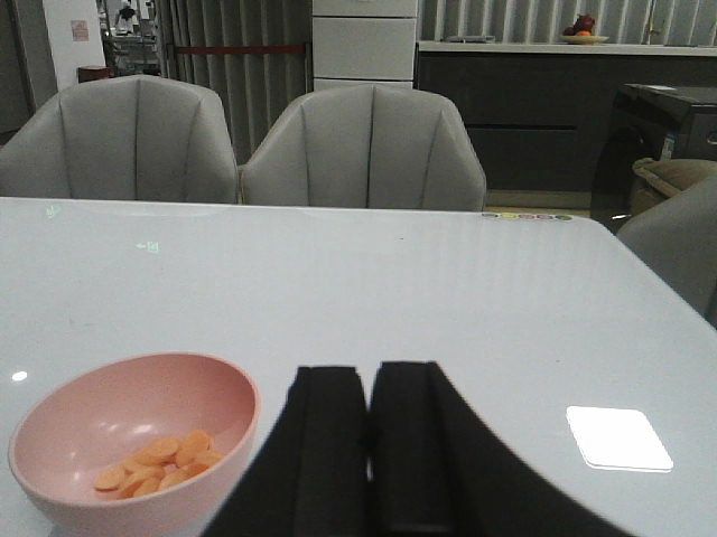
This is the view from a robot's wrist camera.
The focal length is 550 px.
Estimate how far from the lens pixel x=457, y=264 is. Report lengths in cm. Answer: Approximately 67.9 cm
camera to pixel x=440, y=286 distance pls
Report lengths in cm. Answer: Approximately 62.1 cm
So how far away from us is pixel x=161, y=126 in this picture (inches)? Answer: Approximately 45.3 in
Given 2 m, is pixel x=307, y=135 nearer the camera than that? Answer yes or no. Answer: Yes
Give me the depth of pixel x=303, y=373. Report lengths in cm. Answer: Approximately 11.5 cm
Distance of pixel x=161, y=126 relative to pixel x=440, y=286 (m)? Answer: Approximately 0.787 m
